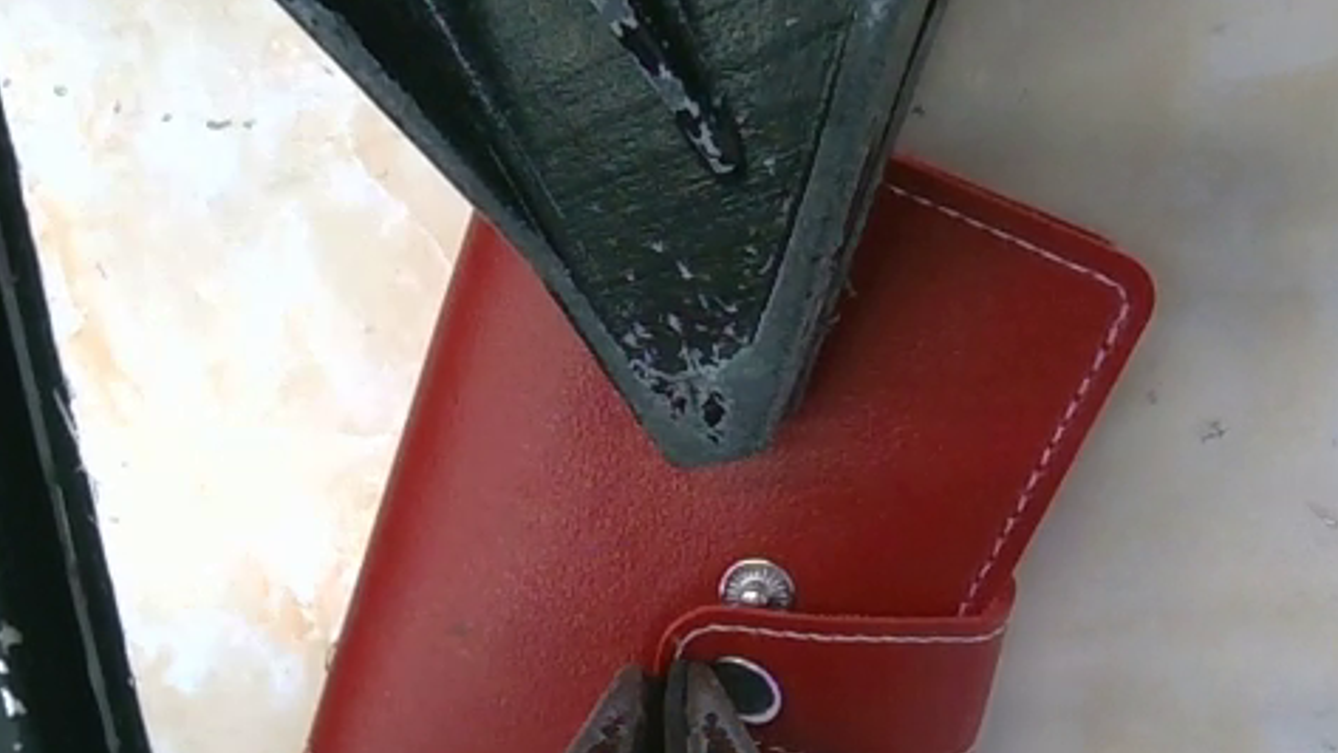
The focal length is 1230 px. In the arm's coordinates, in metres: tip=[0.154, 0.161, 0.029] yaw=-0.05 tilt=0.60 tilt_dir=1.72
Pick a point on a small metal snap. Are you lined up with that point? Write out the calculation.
Small metal snap: at (762, 587)
Spot straight below the gripper: (689, 632)
Error right in the image: about 0.011 m
Error up in the image: about 0.016 m
Image right, in the arm's axes = (cos(yaw), sin(yaw)) = (cos(-0.05), sin(-0.05)) = (0.999, -0.050)
Image up, in the arm's axes = (-sin(yaw), cos(yaw)) = (0.050, 0.999)
Move = error right * image right + error up * image up = 0.011 * (0.999, -0.050) + 0.016 * (0.050, 0.999) = (0.012, 0.015) m
Goal = tip + move = (0.154, 0.161) + (0.012, 0.015) = (0.166, 0.176) m
Length of the move = sqrt(0.012^2 + 0.015^2) = 0.019 m
Lined up (within 0.02 m)? 0.019 < 0.02, so yes
